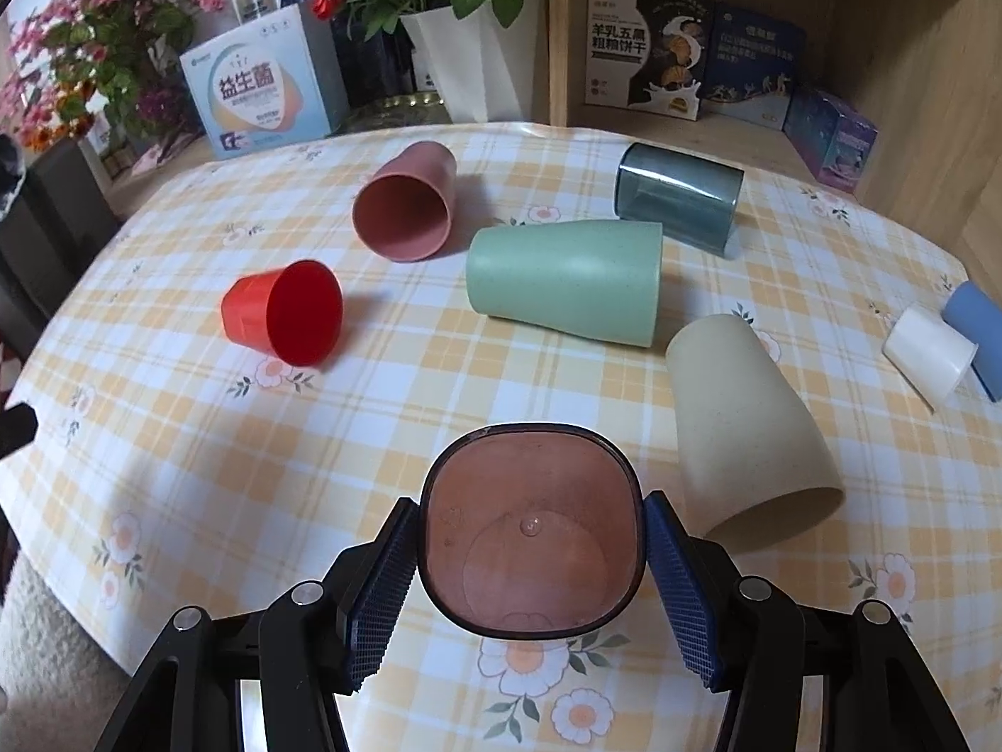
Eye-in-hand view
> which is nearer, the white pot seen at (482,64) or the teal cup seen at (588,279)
teal cup
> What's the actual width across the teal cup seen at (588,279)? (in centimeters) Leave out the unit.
6.1
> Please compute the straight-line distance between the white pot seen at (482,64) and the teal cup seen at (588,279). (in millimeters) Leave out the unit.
337
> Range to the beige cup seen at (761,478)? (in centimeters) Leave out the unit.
13.8
